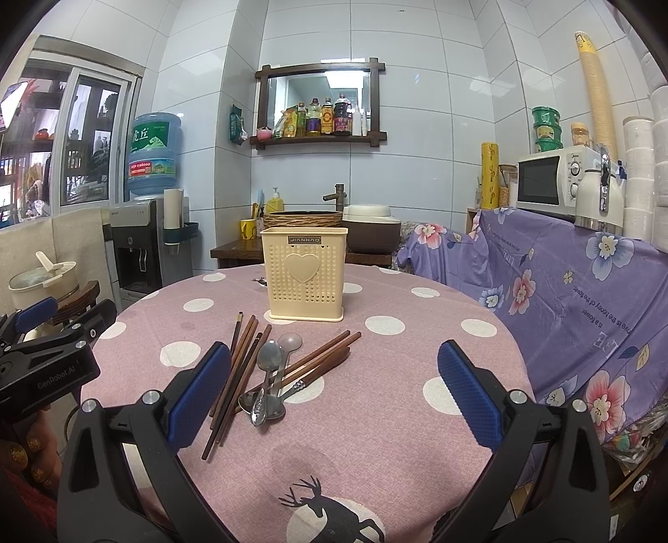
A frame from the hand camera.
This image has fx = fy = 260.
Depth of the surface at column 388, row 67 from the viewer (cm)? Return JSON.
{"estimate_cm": 114.6}
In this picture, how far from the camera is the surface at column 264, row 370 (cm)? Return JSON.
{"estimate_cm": 30.0}
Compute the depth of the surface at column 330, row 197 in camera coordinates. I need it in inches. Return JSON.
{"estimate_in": 50.2}
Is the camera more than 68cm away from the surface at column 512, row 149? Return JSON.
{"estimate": true}
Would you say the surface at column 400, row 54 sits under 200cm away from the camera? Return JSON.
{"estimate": true}
